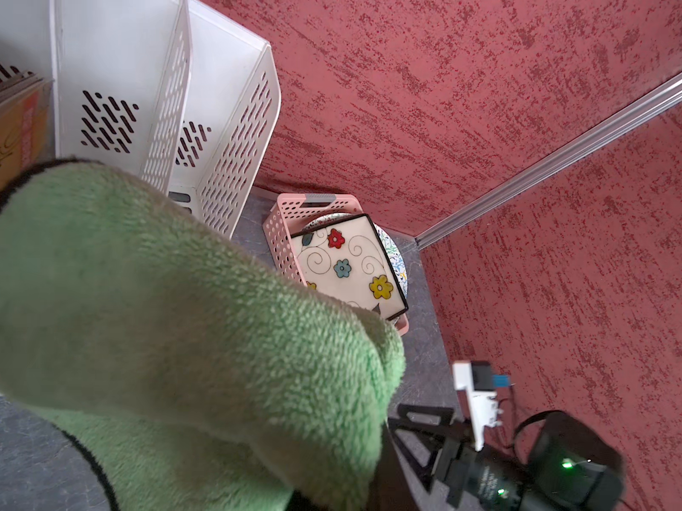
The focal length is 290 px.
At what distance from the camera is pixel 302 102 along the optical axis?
1.487 ft

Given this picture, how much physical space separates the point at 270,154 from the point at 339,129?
13.7 cm

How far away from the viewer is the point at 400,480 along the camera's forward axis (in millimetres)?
64

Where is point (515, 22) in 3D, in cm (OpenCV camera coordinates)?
(24.2, -30.3, 38.5)

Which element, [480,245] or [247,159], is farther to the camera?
[480,245]

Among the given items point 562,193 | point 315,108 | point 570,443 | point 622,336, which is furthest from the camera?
point 562,193

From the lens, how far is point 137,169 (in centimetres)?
42.4

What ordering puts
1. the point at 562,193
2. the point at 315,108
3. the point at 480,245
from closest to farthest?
the point at 315,108, the point at 562,193, the point at 480,245

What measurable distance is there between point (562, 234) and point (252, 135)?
2.314 feet

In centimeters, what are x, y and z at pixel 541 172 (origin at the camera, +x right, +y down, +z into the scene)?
(49.5, -19.2, 68.3)

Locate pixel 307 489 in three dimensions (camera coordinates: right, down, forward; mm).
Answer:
(-7, 48, 63)

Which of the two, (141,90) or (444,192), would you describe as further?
(444,192)

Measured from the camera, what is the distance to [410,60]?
413 millimetres

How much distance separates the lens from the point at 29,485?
0.920ft

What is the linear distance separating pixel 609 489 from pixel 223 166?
54.3 cm

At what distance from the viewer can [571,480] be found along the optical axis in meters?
0.266

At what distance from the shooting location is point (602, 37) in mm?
422

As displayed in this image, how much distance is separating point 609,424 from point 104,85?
0.956 metres

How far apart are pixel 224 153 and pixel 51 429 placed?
343mm

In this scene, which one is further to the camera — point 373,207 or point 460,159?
point 373,207

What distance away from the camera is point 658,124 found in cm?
55.1

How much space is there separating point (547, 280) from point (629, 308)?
0.489 feet

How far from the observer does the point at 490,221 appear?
78.9 centimetres
